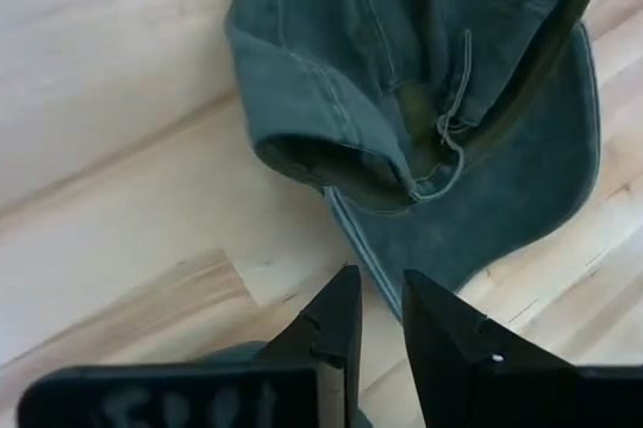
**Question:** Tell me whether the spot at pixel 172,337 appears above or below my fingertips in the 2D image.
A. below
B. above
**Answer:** A

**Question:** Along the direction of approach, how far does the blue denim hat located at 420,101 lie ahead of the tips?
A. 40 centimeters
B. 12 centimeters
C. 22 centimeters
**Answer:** B

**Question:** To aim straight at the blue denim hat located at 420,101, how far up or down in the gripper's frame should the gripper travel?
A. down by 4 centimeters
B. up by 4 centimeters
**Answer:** B

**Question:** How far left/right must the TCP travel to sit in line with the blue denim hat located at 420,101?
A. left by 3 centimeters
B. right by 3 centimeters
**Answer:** B

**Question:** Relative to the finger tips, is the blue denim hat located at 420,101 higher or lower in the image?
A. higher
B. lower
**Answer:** A

